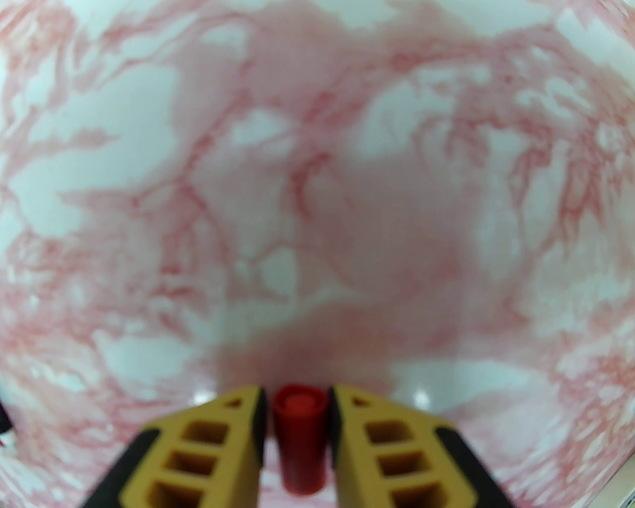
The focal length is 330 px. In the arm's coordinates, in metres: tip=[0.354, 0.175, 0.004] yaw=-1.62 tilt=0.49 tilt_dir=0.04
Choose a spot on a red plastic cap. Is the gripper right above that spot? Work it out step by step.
Red plastic cap: pixel (299, 437)
Going straight down, the gripper lands at: (305, 403)
Gap right in the image ≈ -0.002 m
Gap up in the image ≈ -0.008 m
Image right, in the arm's axes = (cos(yaw), sin(yaw)) = (cos(-1.62), sin(-1.62)) = (-0.049, -0.999)
Image up, in the arm's axes = (-sin(yaw), cos(yaw)) = (0.999, -0.049)
Move = gap right × image right + gap up × image up = -0.002 × (-0.049, -0.999) + (-0.008) × (0.999, -0.049) = (-0.008, 0.002) m
New position = tip + move = (0.354, 0.175) + (-0.008, 0.002) = (0.346, 0.177) m
Length of the move = √((-0.008)² + 0.002²) = 0.008 m
Lined up (within 0.02 m)? 0.008 < 0.02, so yes
